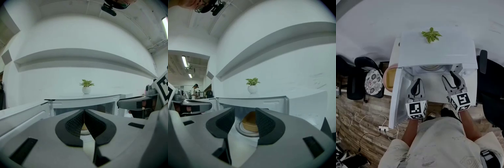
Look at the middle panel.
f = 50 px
the tan round container at <249, 122> depth value = 28.4 centimetres
shallower of the surface at <209, 93> and the surface at <266, 125> = the surface at <266, 125>
the surface at <266, 125> → the tan round container at <249, 122> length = 28.9 centimetres
the surface at <263, 85> depth (from camera) = 55.1 centimetres
